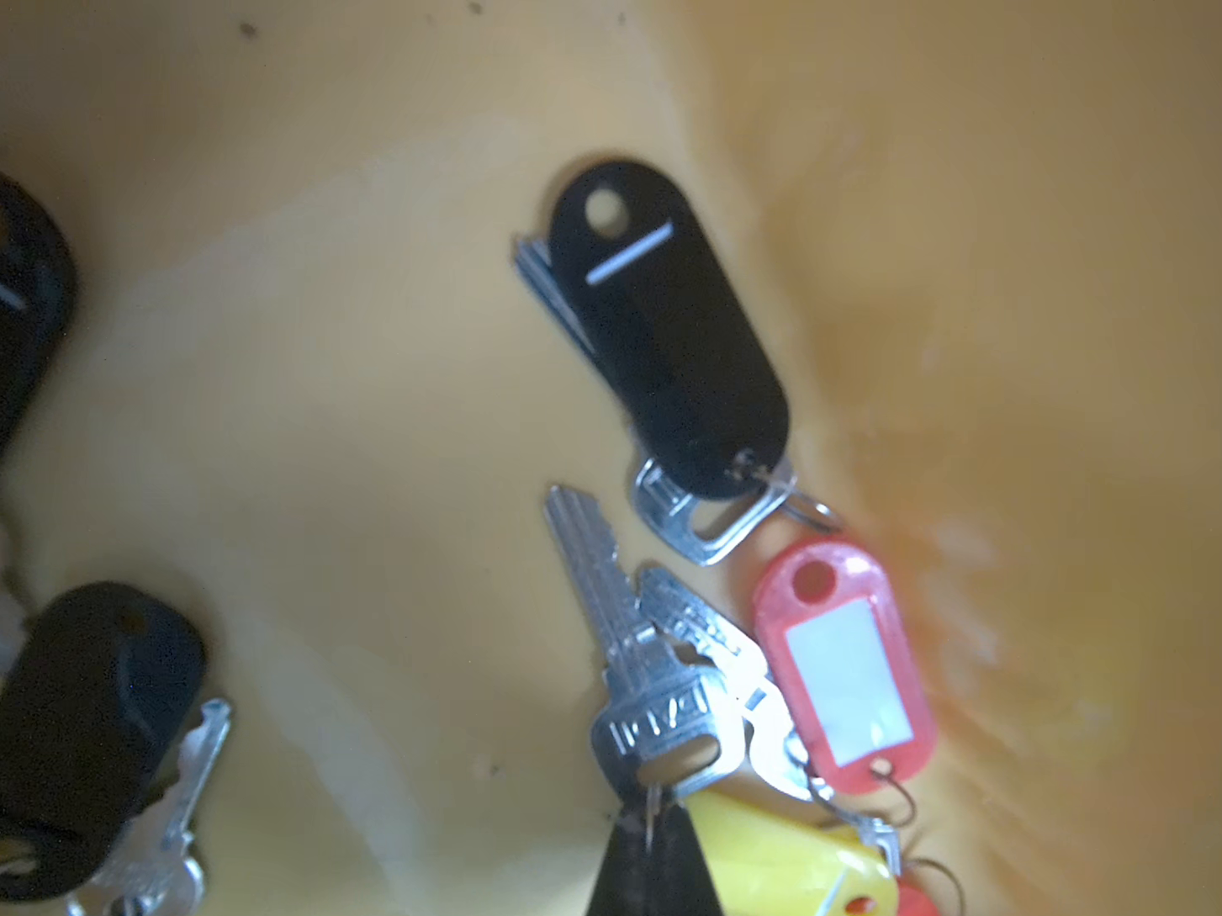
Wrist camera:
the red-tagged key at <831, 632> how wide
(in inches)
Probably around 0.8 in.
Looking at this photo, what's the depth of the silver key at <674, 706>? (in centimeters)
It's roughly 9.4 cm from the lens.
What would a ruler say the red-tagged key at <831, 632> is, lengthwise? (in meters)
0.039 m, roughly.
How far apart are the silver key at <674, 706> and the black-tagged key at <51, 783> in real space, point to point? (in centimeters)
Approximately 9.2 cm.
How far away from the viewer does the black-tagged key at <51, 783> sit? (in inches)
Maybe 3.2 in.
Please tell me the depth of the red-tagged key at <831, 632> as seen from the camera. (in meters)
Around 0.091 m.
